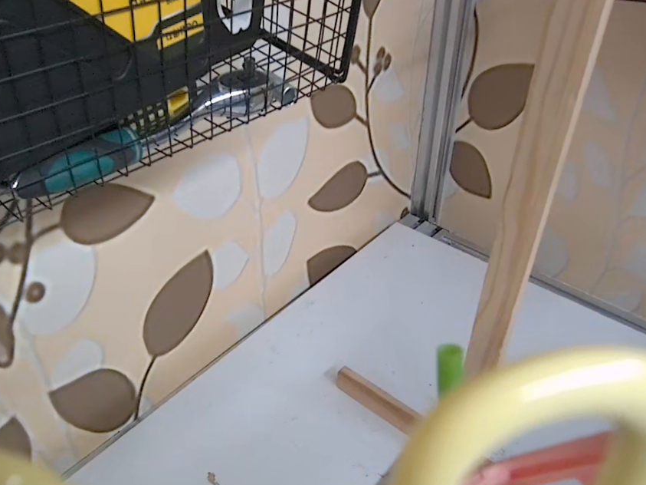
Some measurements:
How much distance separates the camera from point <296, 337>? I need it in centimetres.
Estimated at 59 cm.
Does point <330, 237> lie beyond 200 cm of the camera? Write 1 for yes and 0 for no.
0
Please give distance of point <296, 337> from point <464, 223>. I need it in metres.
Straight line: 0.35 m.
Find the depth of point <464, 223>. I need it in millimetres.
810 mm, roughly.
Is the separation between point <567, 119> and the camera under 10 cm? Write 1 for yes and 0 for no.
0
